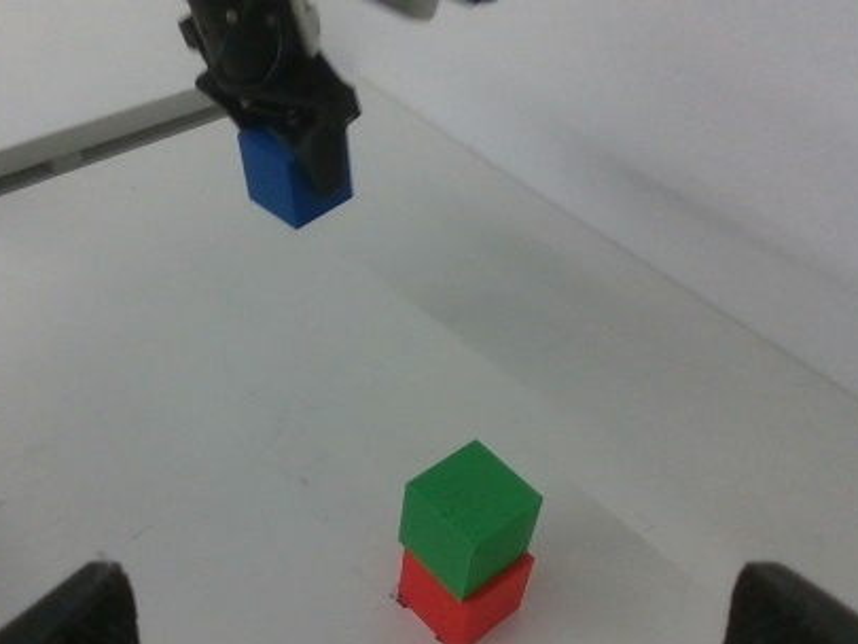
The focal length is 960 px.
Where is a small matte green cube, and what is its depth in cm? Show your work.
Position in the image: (471, 505)
Edges: (423, 562), (511, 473)
Apparent size = sqrt((511 - 423)**2 + (562 - 473)**2) = 125 px
Real size ~ 6.5 cm
Depth = focal length * real size / apparent size = 960 * 6.5 / 125 = 49.9 cm
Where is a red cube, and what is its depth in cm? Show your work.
Position in the image: (460, 621)
Edges: (398, 600), (519, 604)
Apparent size = sqrt((519 - 398)**2 + (604 - 600)**2) = 121 px
Real size ~ 6.8 cm
Depth = focal length * real size / apparent size = 960 * 6.8 / 121 = 54.0 cm
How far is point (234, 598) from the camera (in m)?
0.543
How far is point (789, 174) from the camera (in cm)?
65.0
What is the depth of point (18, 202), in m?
0.770
